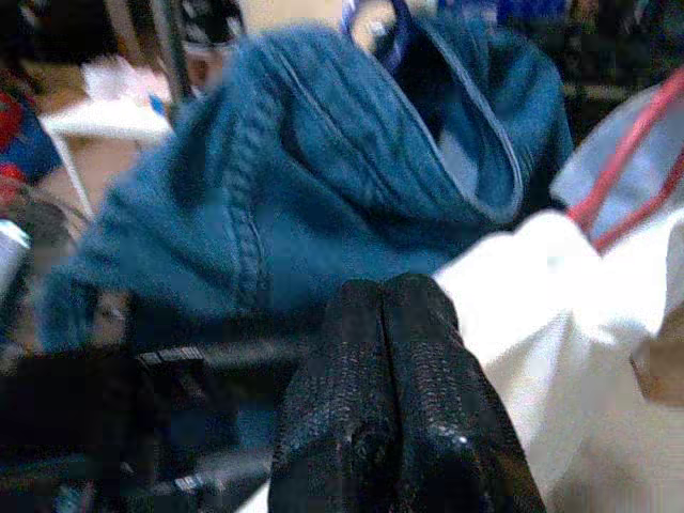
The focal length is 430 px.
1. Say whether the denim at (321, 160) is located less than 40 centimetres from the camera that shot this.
Yes
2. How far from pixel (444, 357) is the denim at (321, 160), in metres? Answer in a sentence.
distance from the denim at (321, 160) to pixel (444, 357) is roughly 0.129 metres
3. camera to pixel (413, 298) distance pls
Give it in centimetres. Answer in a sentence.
The camera sees pixel (413, 298) at a depth of 8.2 centimetres.
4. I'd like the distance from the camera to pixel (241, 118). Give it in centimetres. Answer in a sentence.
The camera is separated from pixel (241, 118) by 17.4 centimetres.
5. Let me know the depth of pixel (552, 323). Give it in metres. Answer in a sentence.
The depth of pixel (552, 323) is 0.110 metres.
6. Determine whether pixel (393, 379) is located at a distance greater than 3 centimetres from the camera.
Yes
